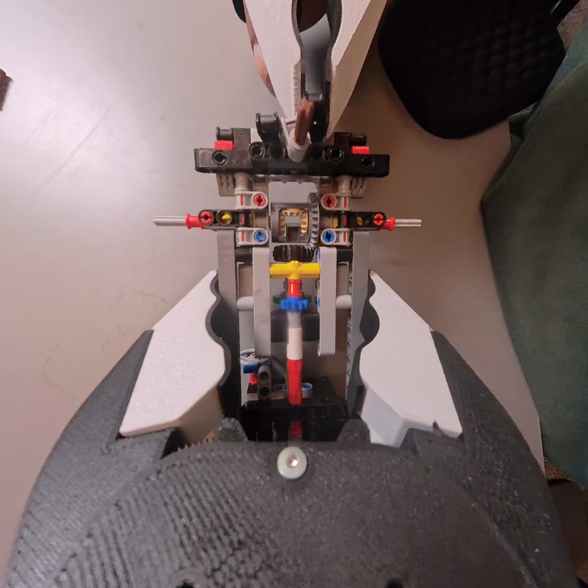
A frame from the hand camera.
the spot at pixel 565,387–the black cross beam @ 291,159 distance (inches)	10
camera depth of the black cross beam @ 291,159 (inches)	4
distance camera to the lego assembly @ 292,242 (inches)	5
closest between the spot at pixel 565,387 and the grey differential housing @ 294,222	grey differential housing @ 294,222
